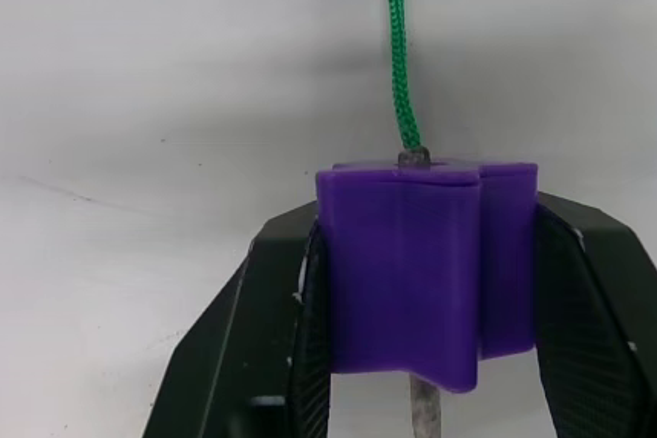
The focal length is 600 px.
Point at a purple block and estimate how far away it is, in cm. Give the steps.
Position in the image: (426, 244)
Edges: (426, 169), (426, 379)
Span in pixels = 379 - 169 = 210 px
Actual span: about 2.9 cm
Depth = focal length * actual span / span in pixels = 600 * 2.9 / 210 = 8.3 cm
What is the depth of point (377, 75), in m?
0.106
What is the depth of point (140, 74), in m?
0.103
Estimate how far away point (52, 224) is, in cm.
10.3
